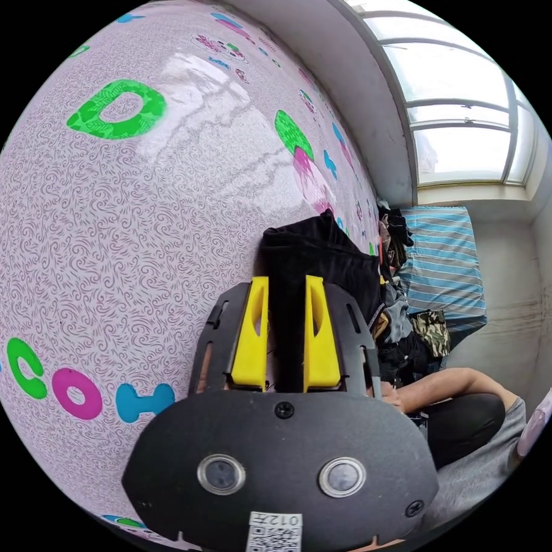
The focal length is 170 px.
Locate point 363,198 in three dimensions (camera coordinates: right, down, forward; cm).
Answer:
(53.1, -47.8, 91.7)

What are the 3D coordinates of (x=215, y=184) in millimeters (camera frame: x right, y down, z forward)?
(-69, -104, 172)

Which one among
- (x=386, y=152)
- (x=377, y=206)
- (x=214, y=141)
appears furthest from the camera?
(x=377, y=206)

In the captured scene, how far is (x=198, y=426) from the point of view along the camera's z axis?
39 mm

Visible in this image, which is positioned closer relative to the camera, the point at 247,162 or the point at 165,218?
the point at 165,218

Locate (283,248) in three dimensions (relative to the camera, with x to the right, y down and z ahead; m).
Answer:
(0.009, -0.035, 0.213)

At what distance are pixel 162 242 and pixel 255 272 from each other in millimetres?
114

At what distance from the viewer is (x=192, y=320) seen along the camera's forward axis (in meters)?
0.146

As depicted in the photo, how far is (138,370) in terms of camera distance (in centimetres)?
10.0

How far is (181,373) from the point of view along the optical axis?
0.129 meters

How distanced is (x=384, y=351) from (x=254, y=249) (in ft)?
3.651

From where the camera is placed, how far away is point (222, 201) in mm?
180

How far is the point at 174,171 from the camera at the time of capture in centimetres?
13.5

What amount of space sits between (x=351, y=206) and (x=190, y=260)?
0.690 meters

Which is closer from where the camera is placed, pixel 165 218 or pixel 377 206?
pixel 165 218

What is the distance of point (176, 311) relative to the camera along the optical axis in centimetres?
13.6

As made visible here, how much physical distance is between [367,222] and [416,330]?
3.883 feet

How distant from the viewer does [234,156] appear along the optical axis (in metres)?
0.193

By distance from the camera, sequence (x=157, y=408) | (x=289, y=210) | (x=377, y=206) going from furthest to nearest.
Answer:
(x=377, y=206) > (x=289, y=210) > (x=157, y=408)

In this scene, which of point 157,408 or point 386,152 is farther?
point 386,152

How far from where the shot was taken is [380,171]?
1439 mm

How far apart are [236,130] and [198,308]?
24.7cm

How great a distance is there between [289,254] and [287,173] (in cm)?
17.6
